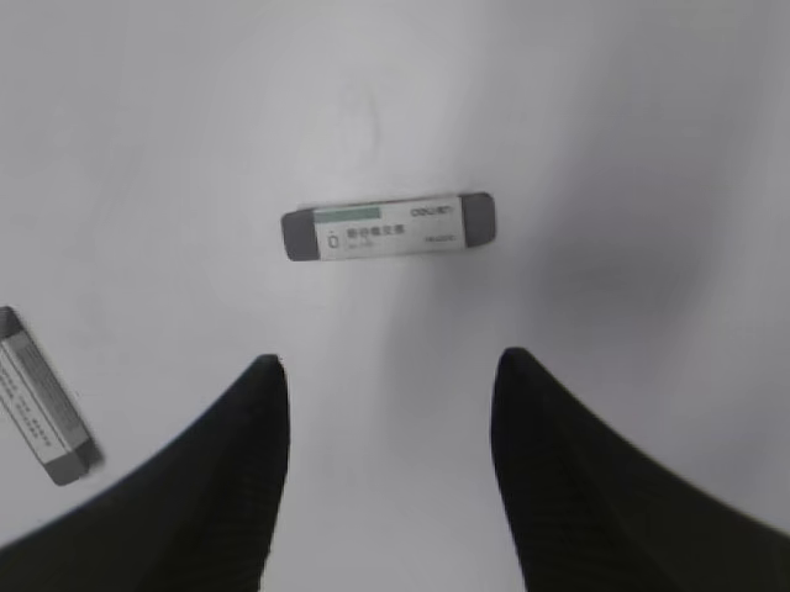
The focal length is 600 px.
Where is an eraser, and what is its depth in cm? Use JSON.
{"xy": [442, 222], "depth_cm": 17.8}
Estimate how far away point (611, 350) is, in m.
0.184
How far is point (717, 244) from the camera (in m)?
0.173
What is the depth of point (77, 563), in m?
0.059
